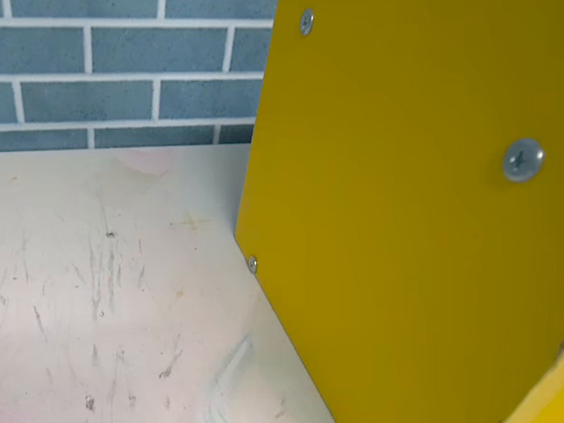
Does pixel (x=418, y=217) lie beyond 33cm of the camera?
No
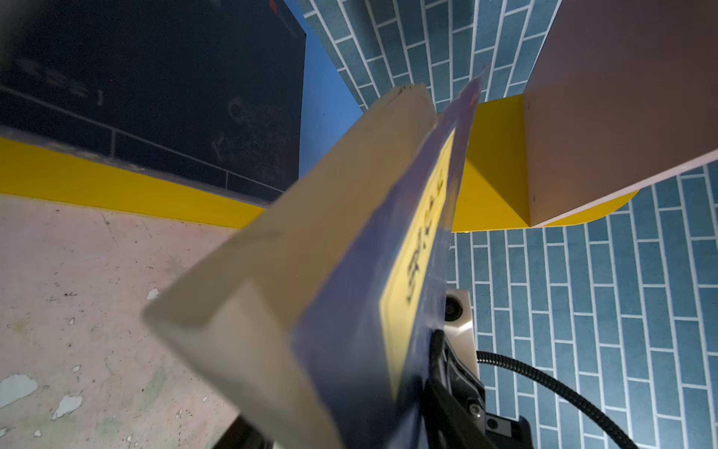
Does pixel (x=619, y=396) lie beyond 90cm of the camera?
No
